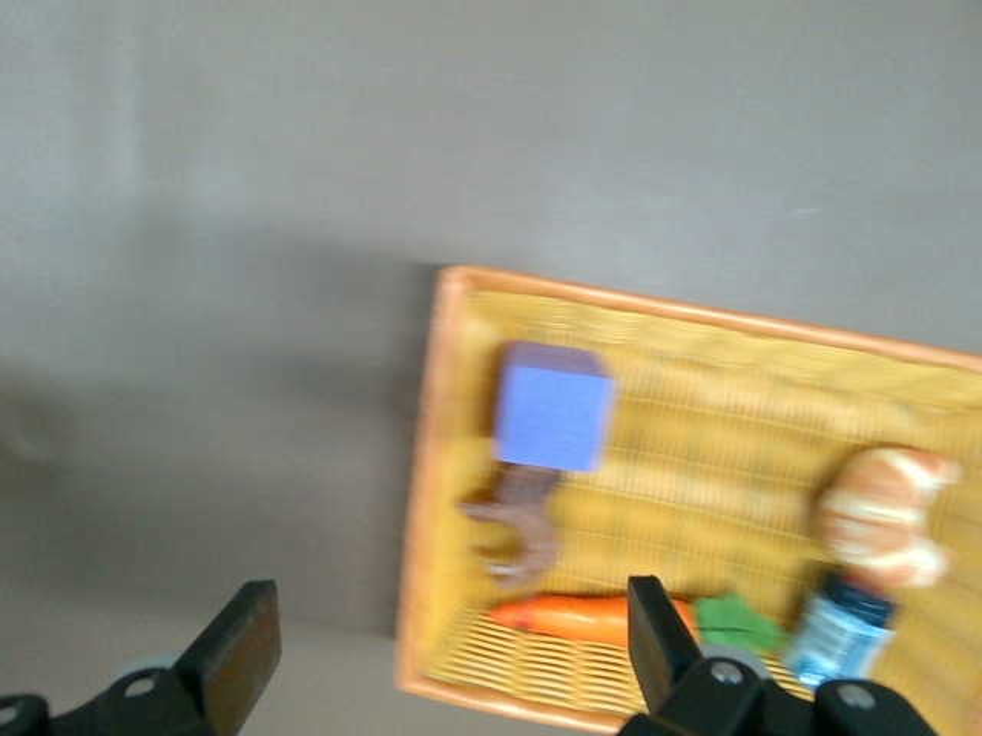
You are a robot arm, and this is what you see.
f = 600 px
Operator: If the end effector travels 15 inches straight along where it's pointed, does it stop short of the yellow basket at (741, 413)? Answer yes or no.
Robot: no
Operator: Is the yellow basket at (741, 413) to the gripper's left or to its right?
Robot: right
